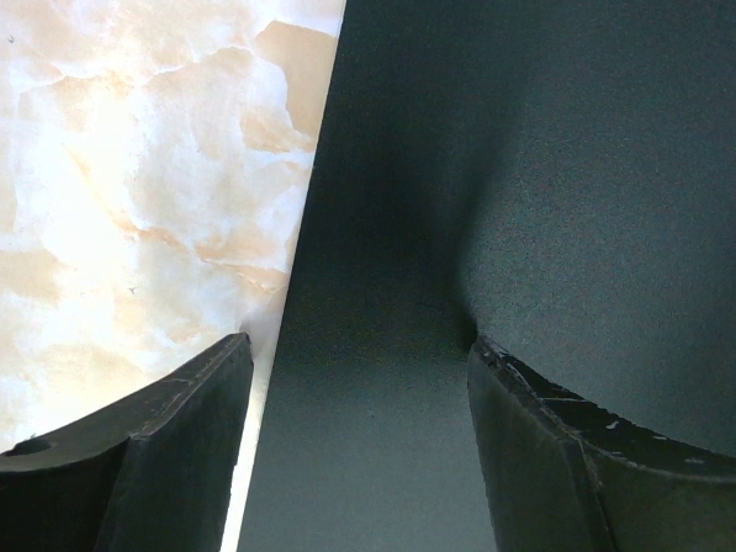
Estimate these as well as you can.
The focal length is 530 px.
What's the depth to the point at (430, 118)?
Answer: About 0.132 m.
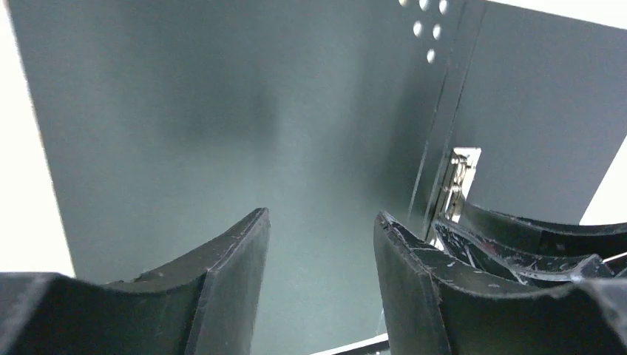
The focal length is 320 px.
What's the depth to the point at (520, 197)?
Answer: About 0.314 m.
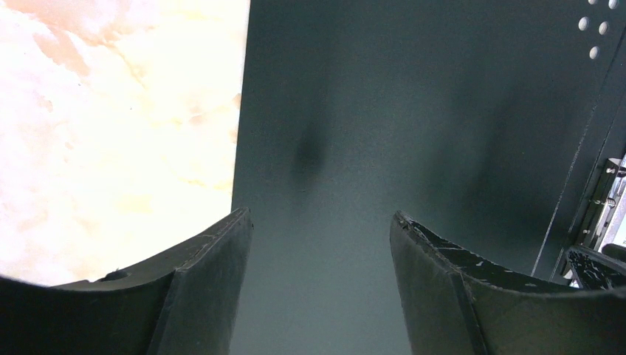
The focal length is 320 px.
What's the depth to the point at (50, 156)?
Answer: About 0.184 m.
